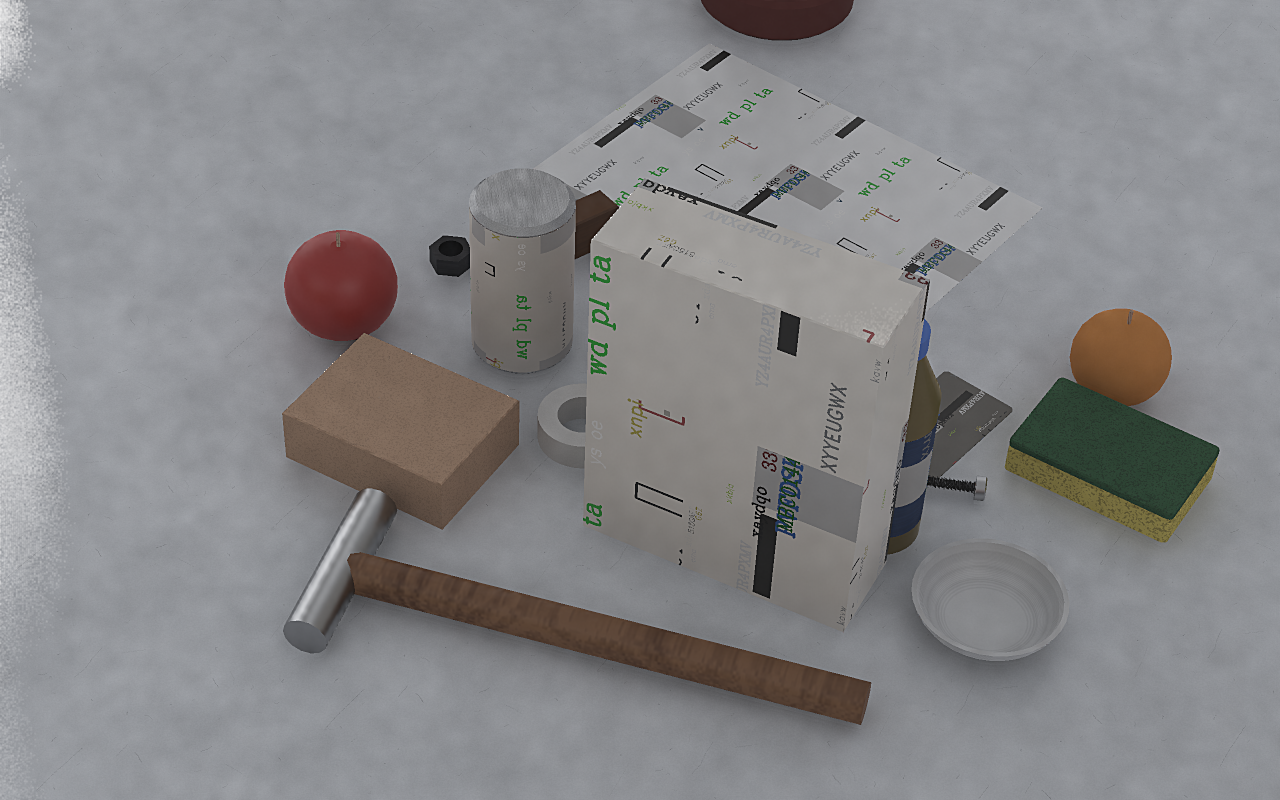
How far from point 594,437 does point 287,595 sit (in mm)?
202

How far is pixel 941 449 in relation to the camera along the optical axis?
1514 millimetres

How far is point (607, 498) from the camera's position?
142.9 centimetres

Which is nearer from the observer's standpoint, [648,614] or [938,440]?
[648,614]

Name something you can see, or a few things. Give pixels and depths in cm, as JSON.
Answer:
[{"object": "nut", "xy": [450, 255], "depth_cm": 163.4}, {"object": "can", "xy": [522, 270], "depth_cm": 148.6}]

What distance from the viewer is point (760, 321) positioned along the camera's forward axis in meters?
1.278

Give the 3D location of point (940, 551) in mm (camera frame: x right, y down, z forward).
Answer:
(177, 89, 1419)

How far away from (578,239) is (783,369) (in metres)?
0.365

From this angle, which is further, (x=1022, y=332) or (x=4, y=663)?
(x=1022, y=332)

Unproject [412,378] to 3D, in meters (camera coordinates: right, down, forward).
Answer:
(-0.140, -0.013, 1.488)

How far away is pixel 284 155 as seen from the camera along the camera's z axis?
1707 mm

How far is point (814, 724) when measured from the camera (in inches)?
53.24

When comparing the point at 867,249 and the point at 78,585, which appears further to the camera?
the point at 867,249

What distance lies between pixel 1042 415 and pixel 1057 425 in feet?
0.039

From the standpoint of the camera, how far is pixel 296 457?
58.39 inches

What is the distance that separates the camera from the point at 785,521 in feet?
4.481

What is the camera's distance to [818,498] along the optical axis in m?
1.341

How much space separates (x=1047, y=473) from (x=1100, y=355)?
0.088 metres
